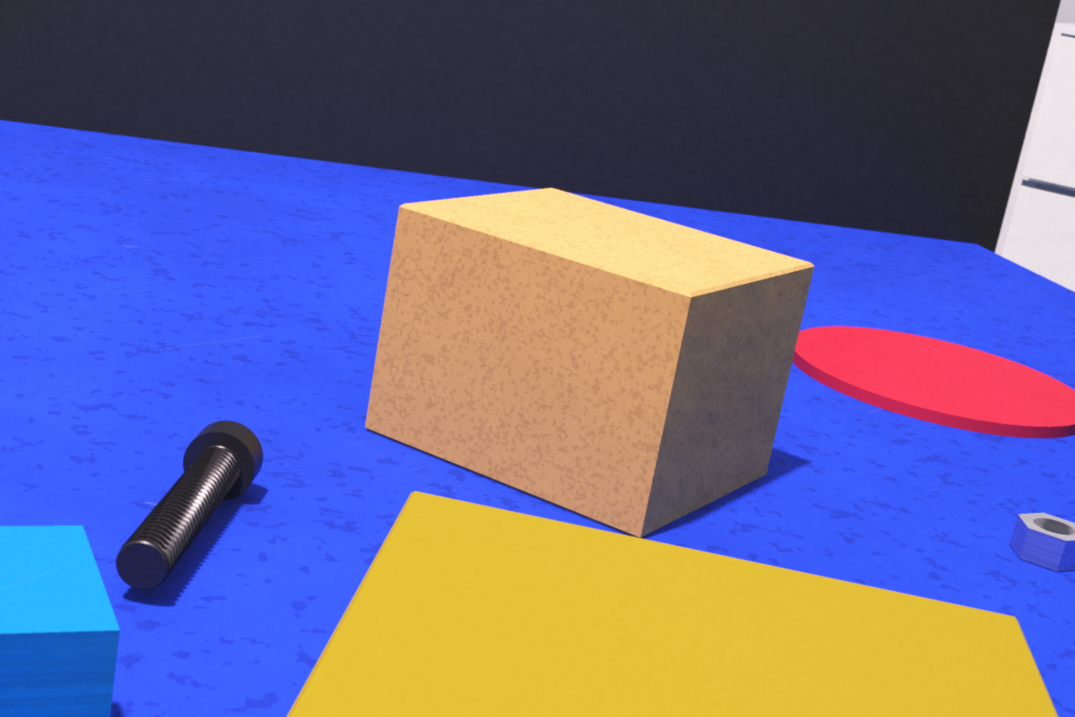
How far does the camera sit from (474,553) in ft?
0.858

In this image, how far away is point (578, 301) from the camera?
14.30 inches

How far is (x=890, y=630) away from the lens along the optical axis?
0.262m

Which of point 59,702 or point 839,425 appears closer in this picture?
point 59,702

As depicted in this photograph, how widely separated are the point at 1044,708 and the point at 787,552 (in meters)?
0.131

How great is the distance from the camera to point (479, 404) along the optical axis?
1.253 ft

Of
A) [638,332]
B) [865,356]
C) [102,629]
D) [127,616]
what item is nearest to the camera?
[102,629]

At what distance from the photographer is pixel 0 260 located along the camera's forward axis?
1.608 ft

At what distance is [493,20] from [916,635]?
530 mm

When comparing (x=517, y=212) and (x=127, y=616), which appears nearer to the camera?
(x=127, y=616)

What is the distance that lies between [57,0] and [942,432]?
1.399 feet

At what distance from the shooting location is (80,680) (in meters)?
0.211

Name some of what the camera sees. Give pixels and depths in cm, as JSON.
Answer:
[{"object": "coaster", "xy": [937, 381], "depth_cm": 53.6}, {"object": "nut", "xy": [1045, 541], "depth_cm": 39.2}]

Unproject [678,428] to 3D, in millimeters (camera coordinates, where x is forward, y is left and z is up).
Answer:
(363, -32, -16)

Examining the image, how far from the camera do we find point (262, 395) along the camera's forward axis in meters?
0.414

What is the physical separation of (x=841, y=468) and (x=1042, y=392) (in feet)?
0.460

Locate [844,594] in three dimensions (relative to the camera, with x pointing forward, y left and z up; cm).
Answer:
(27.3, -5.2, -4.0)

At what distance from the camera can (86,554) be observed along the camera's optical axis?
0.758 ft
